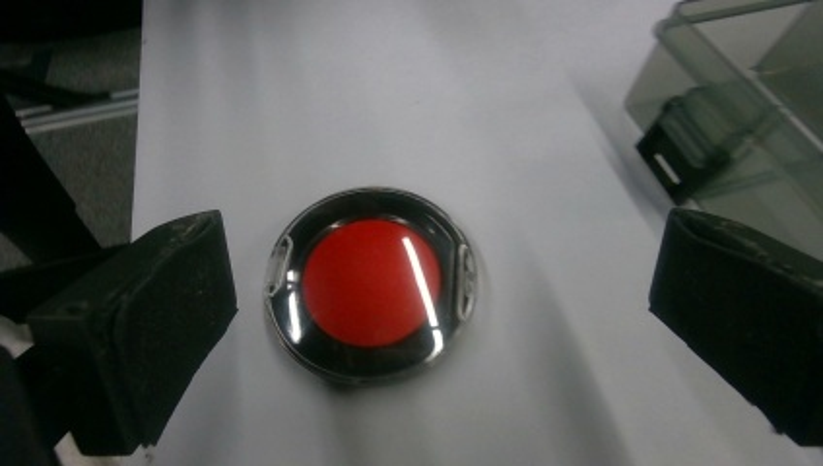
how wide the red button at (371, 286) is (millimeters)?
About 40mm.

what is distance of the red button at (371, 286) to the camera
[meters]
About 0.123m.

